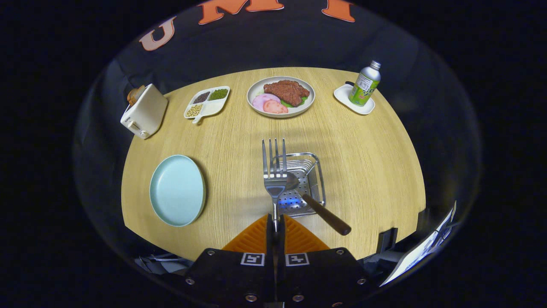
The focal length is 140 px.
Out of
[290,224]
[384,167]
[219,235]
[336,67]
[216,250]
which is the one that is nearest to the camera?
[216,250]

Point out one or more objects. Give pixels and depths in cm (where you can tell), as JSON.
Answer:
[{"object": "metal fork", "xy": [274, 171]}, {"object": "pale blue plate", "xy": [177, 190], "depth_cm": 29.5}, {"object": "green bottle", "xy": [364, 84], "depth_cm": 27.9}, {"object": "wire cutlery holder", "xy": [319, 180]}, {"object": "round wooden table", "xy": [367, 162], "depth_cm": 29.4}, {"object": "cream toaster", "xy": [143, 111]}]

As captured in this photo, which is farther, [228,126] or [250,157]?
[228,126]

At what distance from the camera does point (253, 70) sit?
501 millimetres

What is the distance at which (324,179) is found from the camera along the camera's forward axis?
0.289 m

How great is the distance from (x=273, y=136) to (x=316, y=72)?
0.416 metres

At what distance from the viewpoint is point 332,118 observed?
0.353 meters

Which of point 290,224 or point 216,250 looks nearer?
point 216,250

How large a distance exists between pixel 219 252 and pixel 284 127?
333 mm

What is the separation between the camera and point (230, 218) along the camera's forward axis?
27.3cm

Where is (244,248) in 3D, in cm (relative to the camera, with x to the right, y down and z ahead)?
(-2.2, 7.1, 7.7)

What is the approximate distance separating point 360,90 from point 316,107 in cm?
15.7

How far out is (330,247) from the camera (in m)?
0.229

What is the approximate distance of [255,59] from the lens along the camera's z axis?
510mm

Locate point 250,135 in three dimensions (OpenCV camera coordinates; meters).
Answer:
(-0.066, -0.069, 0.347)

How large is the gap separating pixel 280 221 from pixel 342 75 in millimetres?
647

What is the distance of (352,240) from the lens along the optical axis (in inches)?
8.94

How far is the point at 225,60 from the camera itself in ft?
1.638
